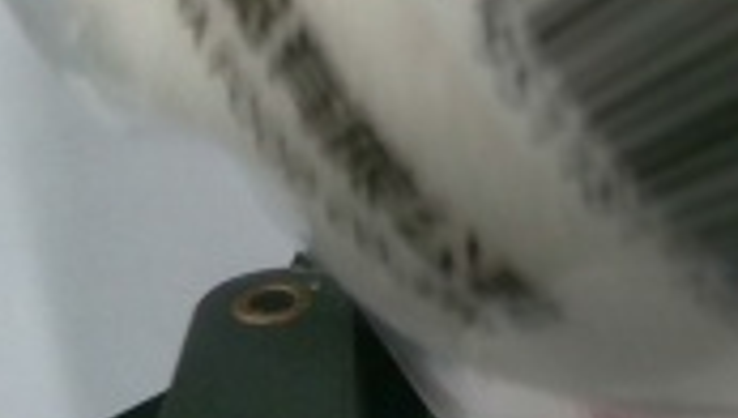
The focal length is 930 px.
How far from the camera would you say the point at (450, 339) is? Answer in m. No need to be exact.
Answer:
0.06 m
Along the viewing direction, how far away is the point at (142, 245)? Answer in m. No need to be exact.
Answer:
0.19 m
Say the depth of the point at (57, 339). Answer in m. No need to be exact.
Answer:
0.19 m
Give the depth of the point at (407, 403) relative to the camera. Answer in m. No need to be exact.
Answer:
0.08 m
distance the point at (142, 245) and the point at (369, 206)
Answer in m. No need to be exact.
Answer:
0.14 m
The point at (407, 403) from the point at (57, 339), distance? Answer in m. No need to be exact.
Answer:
0.12 m
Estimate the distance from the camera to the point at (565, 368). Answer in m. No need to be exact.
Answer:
0.06 m
